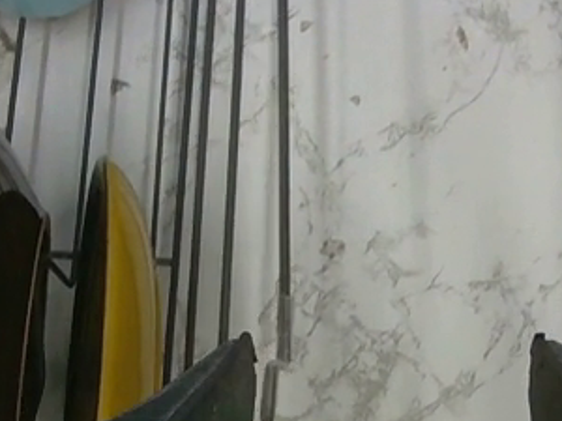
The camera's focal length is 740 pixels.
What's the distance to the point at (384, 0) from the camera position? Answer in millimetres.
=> The point at (384, 0) sits about 411 mm away.
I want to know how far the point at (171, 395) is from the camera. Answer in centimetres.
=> Its depth is about 11.4 cm.
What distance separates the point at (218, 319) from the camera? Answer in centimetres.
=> 34.4 cm from the camera.
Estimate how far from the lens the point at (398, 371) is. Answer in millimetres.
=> Close to 354 mm.
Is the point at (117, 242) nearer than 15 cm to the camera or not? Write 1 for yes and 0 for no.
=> 0
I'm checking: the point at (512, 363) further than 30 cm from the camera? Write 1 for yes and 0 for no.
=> 1
